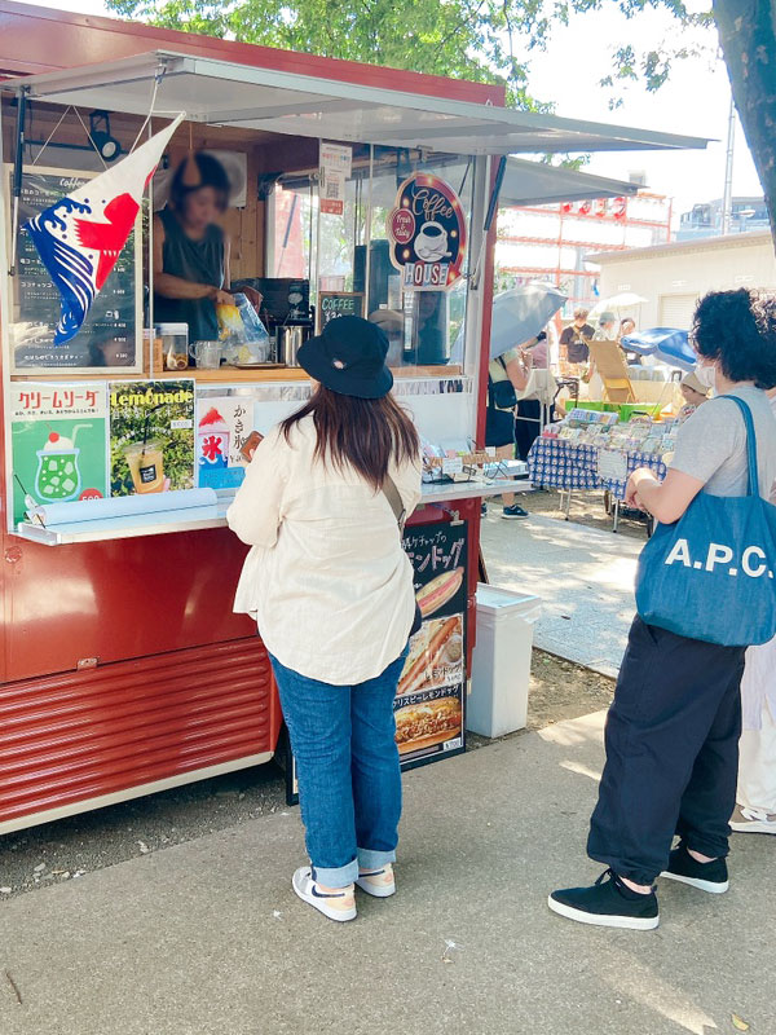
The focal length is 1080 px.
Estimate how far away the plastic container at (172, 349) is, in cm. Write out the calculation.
Endpoints: (172, 322), (172, 371)
Real span ≈ 16.8 cm
Span in pixels = 371 − 322 = 49 px
Distance = focal length × real span ÷ span in pixels = 1080 × 16.8 ÷ 49 = 370.3 cm
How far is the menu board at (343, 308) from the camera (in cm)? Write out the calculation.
Endpoints: (317, 311), (363, 311)
Real span ≈ 17.8 cm
Span in pixels = 363 − 317 = 46 px
Distance = focal length × real span ÷ span in pixels = 1080 × 17.8 ÷ 46 = 417.9 cm
